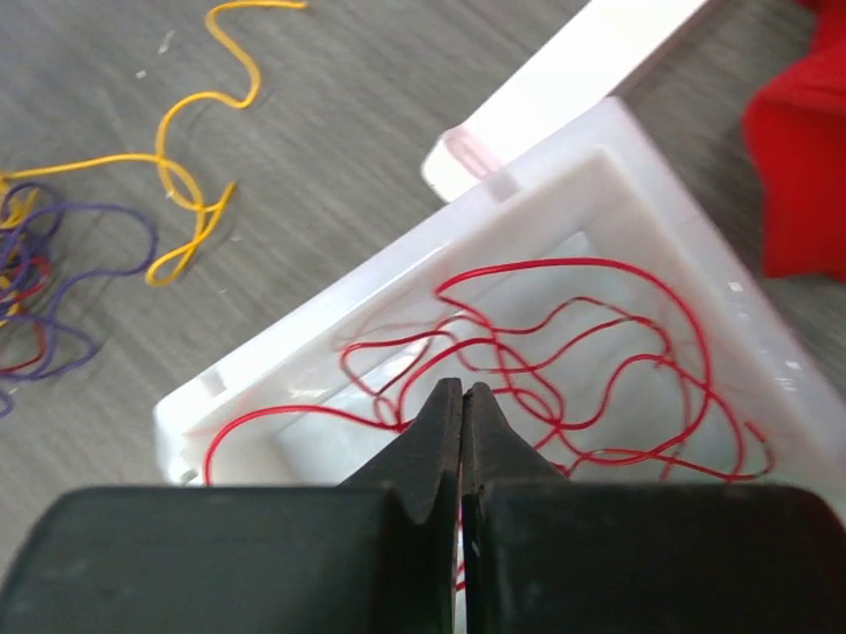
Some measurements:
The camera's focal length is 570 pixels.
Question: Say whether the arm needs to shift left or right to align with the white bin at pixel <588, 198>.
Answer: right

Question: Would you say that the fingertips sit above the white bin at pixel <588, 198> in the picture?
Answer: no

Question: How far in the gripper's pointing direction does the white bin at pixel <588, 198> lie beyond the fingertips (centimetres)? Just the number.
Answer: 5.1

